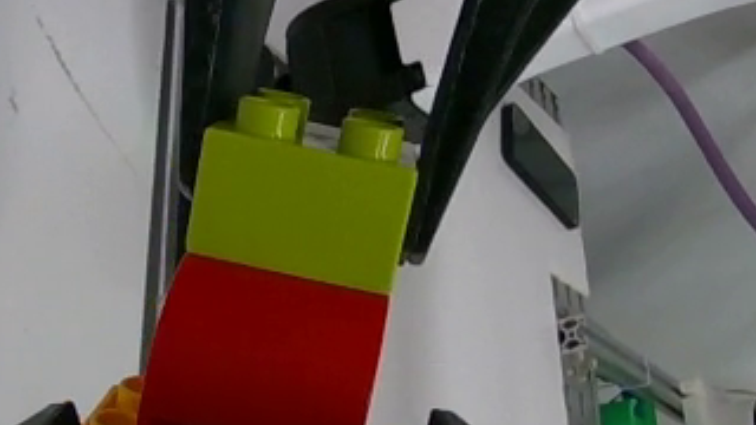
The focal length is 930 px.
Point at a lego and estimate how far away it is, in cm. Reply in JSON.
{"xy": [291, 208], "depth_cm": 12.9}
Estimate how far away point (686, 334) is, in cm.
171.1
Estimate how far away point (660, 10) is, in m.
0.407
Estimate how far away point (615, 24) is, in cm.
41.7
